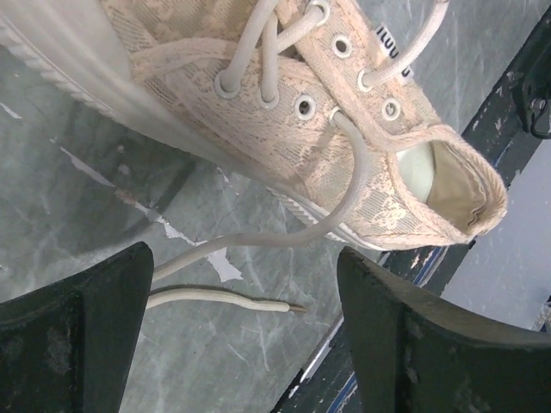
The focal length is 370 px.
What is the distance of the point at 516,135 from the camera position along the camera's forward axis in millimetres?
368

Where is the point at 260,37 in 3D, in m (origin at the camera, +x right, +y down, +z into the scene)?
(-0.005, -0.055, 0.121)

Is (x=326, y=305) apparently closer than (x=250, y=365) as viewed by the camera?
No

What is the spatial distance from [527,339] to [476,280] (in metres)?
0.402

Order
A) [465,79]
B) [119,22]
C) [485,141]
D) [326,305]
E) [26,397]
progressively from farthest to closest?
[485,141] > [465,79] > [326,305] > [119,22] > [26,397]

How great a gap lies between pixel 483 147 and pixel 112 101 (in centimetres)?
33.4

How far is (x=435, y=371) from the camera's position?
68mm

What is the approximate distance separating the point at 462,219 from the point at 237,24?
0.136 metres

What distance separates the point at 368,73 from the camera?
0.141m

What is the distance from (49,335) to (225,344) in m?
0.156

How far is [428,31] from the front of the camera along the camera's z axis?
0.132 meters

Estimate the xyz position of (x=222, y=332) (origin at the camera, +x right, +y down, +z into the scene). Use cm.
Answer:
(-3.1, 7.3, 21.4)

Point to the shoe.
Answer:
(308,130)

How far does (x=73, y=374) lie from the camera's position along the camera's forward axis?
3.32 inches

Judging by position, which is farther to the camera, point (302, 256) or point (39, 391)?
point (302, 256)

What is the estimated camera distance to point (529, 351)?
0.045m

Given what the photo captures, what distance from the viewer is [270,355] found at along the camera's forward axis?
0.247 meters

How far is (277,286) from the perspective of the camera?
9.13 inches
